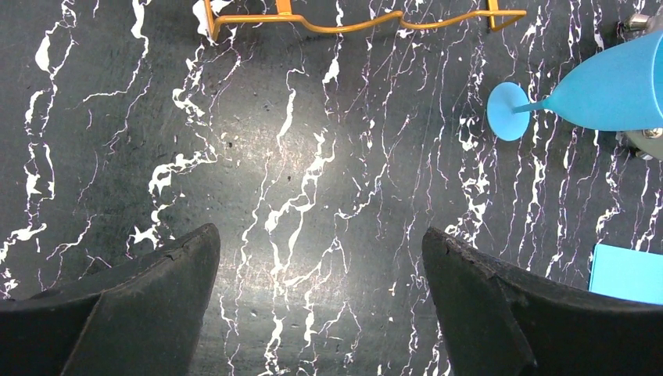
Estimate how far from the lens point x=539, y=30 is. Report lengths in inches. Around 17.7 inches.
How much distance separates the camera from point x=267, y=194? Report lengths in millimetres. 326 millimetres, roughly.
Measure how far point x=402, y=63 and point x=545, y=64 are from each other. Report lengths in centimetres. About 23.2 centimetres.
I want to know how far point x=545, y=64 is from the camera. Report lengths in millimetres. The camera is 456 millimetres from point x=545, y=64.
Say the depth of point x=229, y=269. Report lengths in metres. Depth: 0.316 metres.
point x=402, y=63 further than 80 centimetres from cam no
